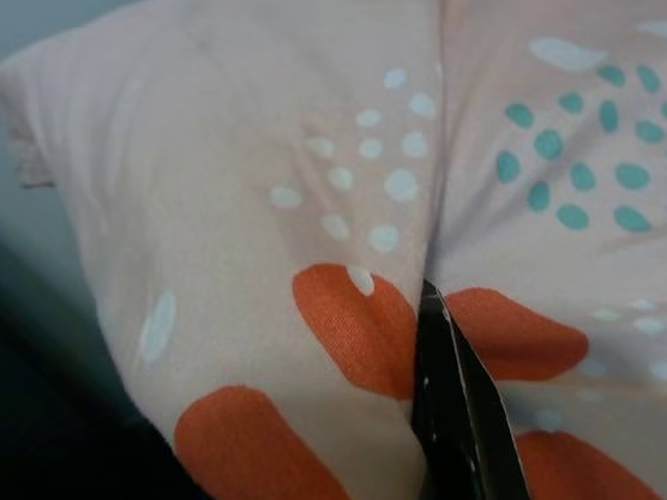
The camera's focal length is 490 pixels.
Q1. Where along the depth axis is pixel x=662, y=320, counting from the camera in centimeters? Spell it out.
A1. ten centimetres

Q2. What's the range from the camera to pixel x=149, y=149 in centimeters? Spell it out.
A2. eleven centimetres

Q3. Camera-to-pixel x=508, y=342 range in centimeters? Spell it out.
A3. ten centimetres

Q4. Is pixel x=506, y=46 more than 20 centimetres from where the picture was taken?
A4. no

Q5. Tell me the distance between the camera and pixel x=272, y=202. Use centimeters. Spell it out.
A5. ten centimetres

Q6. Compare pixel x=334, y=361 with pixel x=626, y=365: which one is closer to the camera?
A6. pixel x=334, y=361

Q7. How far is pixel x=506, y=46 away from pixel x=334, y=361 in centimeters? Spell it out.
A7. ten centimetres

Q8. Let me check the distance from pixel x=149, y=149 to pixel x=662, y=320. Use centimeters. Spell it out.
A8. twelve centimetres

